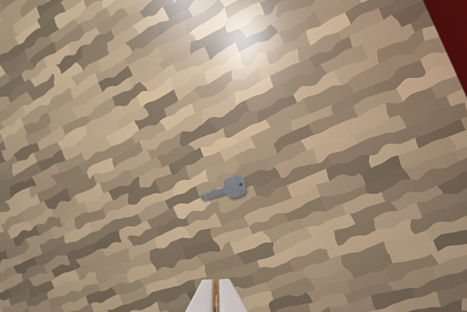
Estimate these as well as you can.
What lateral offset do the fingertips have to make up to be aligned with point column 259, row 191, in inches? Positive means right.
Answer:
1.9
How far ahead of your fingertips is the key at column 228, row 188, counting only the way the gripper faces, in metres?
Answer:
0.132
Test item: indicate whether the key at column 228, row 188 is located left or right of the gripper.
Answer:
right
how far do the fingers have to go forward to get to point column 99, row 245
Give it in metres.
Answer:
0.174
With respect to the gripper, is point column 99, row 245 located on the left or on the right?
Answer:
left
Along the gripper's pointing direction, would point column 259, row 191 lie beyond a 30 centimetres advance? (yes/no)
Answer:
no
